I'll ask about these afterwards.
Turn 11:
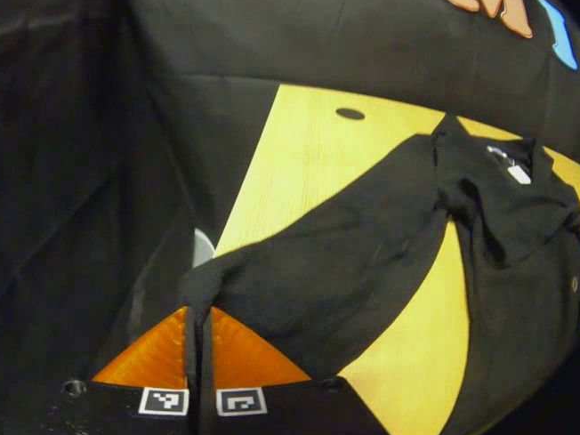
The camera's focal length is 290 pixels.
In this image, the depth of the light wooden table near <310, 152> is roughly 35.4 cm.
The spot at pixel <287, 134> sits 38.6 cm from the camera.
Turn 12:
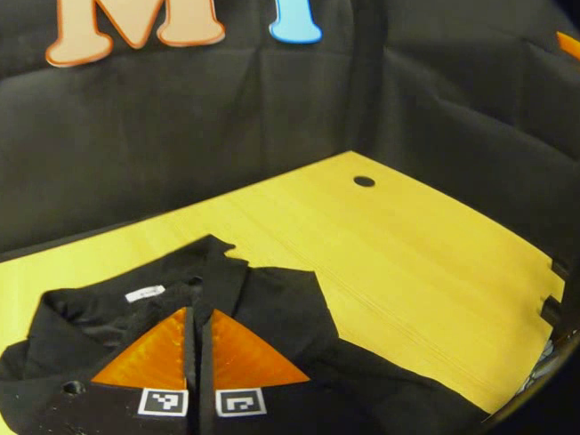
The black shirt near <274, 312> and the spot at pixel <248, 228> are 19.3 cm apart.
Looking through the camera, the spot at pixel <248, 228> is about 46.3 cm away.
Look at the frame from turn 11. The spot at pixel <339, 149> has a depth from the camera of 37.0 cm.
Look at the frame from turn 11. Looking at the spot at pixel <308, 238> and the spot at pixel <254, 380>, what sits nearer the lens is the spot at pixel <254, 380>.
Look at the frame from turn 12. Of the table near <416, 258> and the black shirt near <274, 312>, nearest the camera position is the black shirt.
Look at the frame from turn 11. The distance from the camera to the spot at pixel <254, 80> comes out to 60.1 cm.
